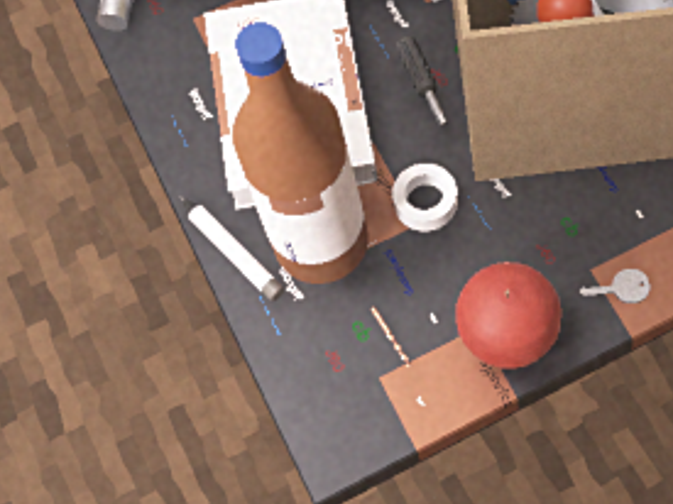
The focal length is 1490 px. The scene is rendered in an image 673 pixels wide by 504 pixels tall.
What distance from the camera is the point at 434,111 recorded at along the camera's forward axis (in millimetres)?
1225

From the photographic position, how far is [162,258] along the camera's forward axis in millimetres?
2172

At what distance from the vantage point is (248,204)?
48.13 inches

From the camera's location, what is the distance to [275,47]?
926mm

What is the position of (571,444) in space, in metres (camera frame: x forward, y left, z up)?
(1.987, -0.312, -0.256)

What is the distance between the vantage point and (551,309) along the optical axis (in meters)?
1.09

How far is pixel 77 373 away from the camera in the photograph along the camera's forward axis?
2.12m

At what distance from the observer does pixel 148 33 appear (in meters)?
1.30

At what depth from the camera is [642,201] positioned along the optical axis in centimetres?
118.2

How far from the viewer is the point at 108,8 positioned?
4.219 feet
